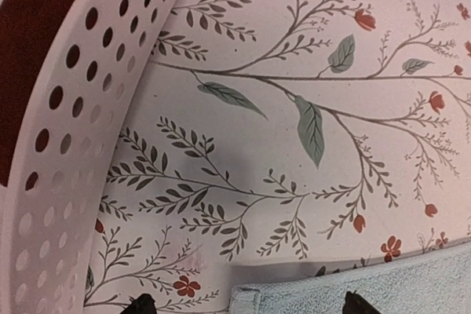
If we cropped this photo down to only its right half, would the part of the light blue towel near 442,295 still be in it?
yes
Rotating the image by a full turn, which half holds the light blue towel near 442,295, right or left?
right
